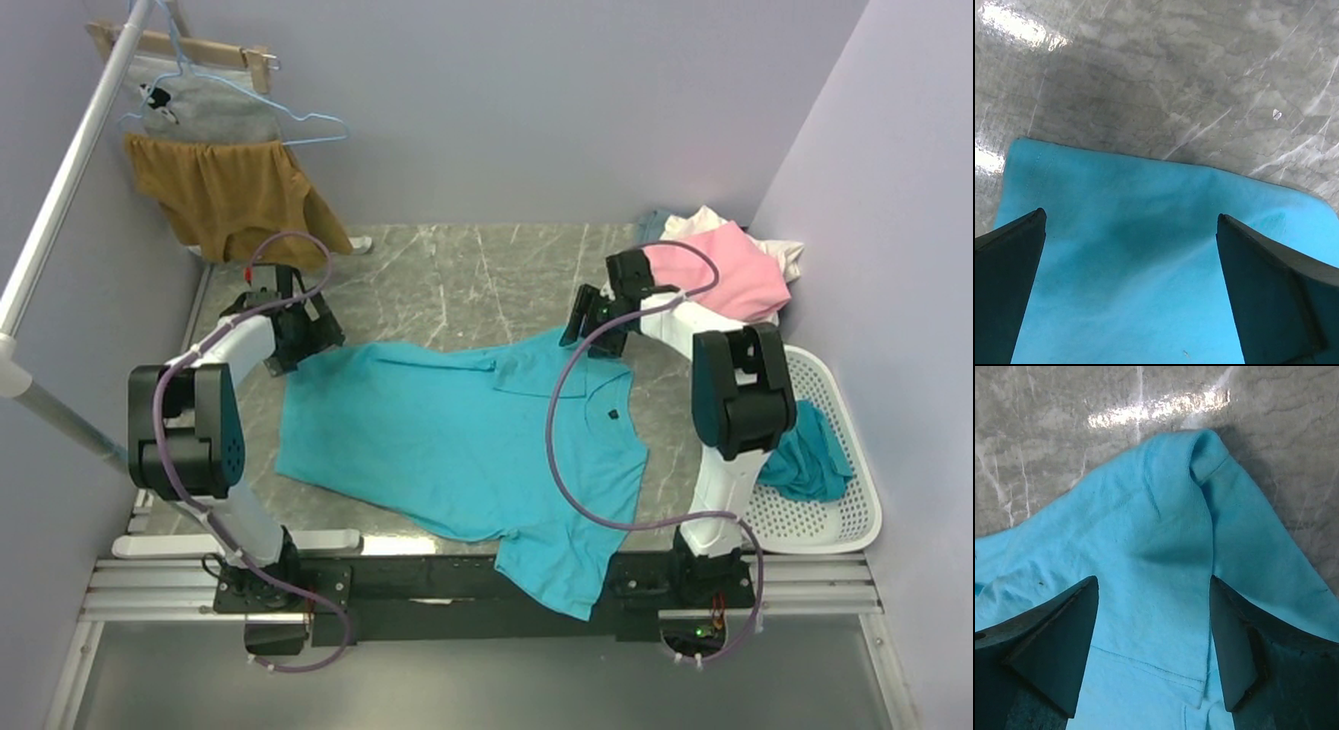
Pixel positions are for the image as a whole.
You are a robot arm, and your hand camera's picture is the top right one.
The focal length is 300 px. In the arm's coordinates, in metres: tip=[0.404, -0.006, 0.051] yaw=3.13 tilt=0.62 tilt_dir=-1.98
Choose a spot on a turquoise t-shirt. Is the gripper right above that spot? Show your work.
Turquoise t-shirt: pixel (1151, 251)
Spot straight below the gripper: (1117, 194)
Offset right in the picture ≈ 0.022 m
Offset up in the picture ≈ -0.041 m
Picture right, in the arm's axes = (cos(yaw), sin(yaw)) = (cos(3.13), sin(3.13)) = (-1.000, 0.012)
Picture up, in the arm's axes = (-sin(yaw), cos(yaw)) = (-0.012, -1.000)
Move = offset right × picture right + offset up × picture up = 0.022 × (-1.000, 0.012) + (-0.041) × (-0.012, -1.000) = (-0.022, 0.041) m
Goal = tip + move = (0.404, -0.006) + (-0.022, 0.041) = (0.382, 0.035) m
Distance to move = √((-0.022)² + 0.041²) = 0.047 m
Lined up (within 0.02 m)? 0.047 ≥ 0.02, so no
